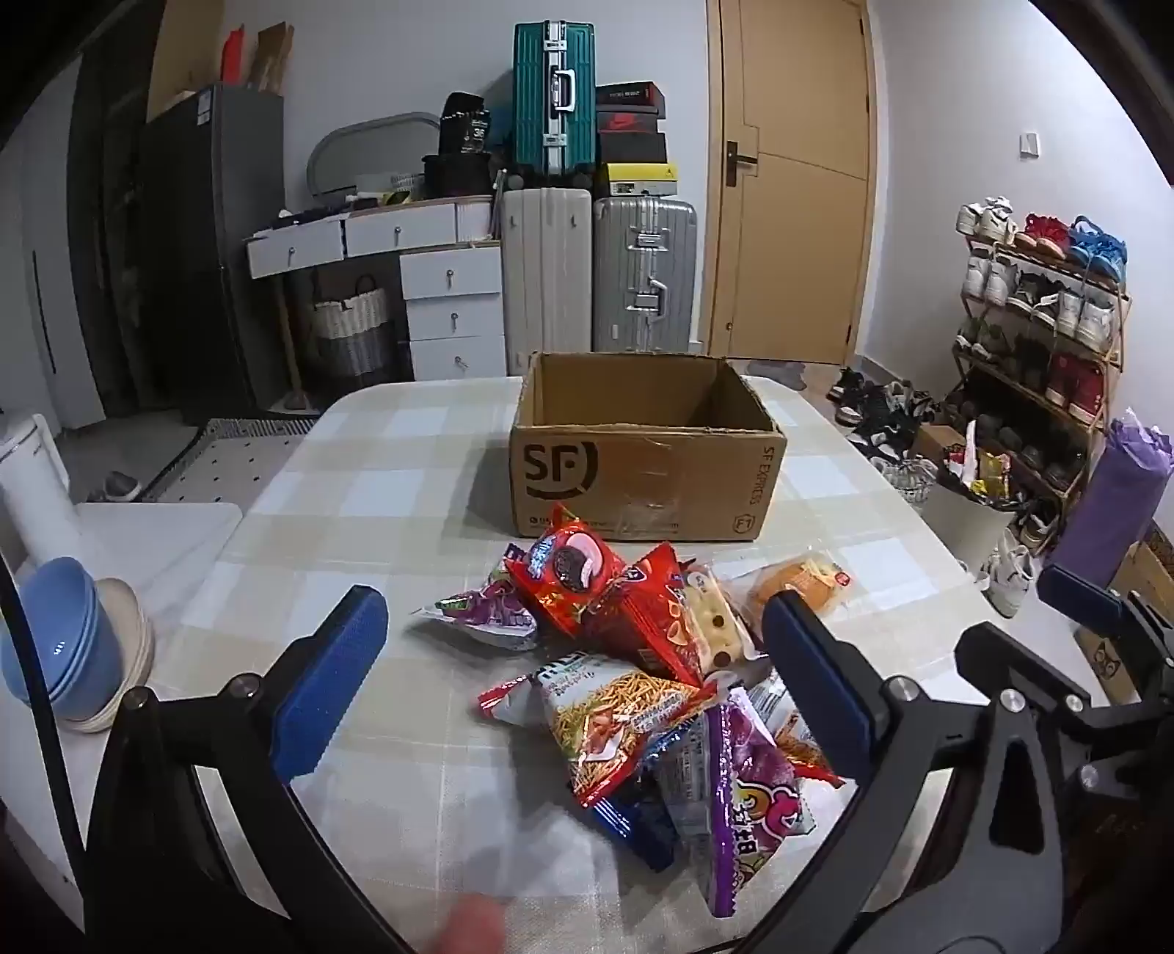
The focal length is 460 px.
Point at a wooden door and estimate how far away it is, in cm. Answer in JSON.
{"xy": [800, 177], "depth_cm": 167.9}
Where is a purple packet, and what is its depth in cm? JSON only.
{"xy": [749, 793], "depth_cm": 14.2}
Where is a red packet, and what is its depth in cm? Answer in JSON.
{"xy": [569, 580], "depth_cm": 24.6}
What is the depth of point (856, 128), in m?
1.51
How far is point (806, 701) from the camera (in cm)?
7.4
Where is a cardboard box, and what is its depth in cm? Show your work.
Position in the image: (646, 470)
Opposite edges: (508, 448), (786, 448)
Size in the image = 786 - 508 = 278 px
Real size: about 20.0 cm
Depth = focal length * real size / size in the image = 460 * 20.0 / 278 = 33.1 cm
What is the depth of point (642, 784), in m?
0.17
